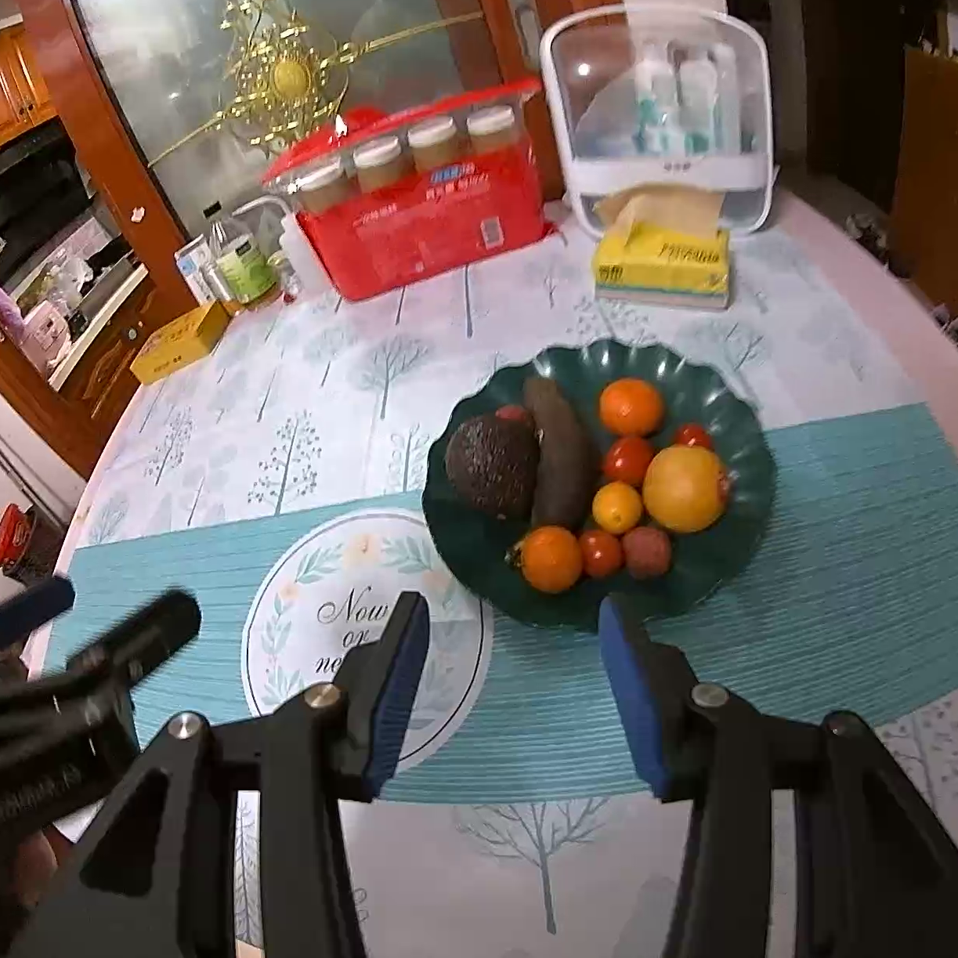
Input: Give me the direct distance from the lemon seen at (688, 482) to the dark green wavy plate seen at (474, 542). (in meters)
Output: It comes to 0.142 meters.
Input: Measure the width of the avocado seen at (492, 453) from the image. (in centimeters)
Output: It measures about 6.0 centimeters.
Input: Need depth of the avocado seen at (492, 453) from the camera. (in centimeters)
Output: Roughly 30.2 centimeters.
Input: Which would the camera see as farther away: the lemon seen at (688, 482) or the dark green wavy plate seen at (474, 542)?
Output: The dark green wavy plate is more distant.
